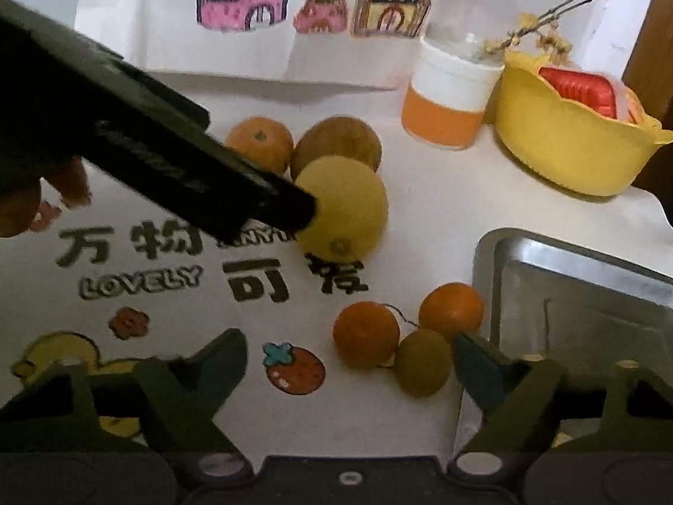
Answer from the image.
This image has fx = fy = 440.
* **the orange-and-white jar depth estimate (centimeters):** 38.0
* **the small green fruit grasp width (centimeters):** 2.6
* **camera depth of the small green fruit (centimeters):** 18.4
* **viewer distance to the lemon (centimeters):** 22.3
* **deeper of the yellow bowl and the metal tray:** yellow bowl
